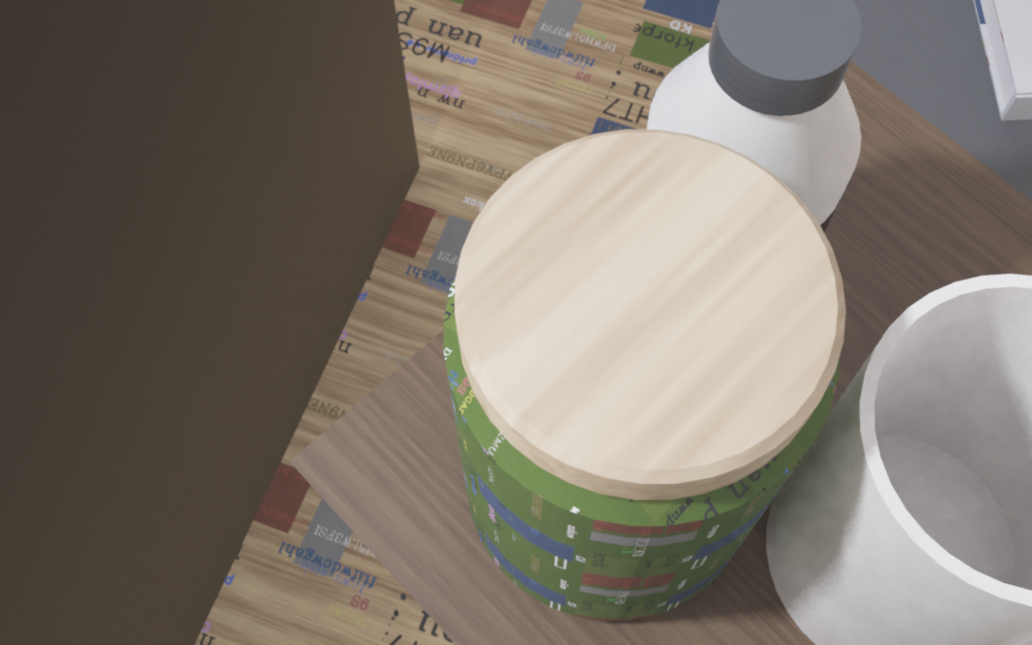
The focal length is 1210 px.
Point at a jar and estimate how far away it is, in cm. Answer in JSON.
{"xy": [637, 365], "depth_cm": 22.6}
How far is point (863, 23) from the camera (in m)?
0.417
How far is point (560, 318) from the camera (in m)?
0.230
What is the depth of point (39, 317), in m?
0.682
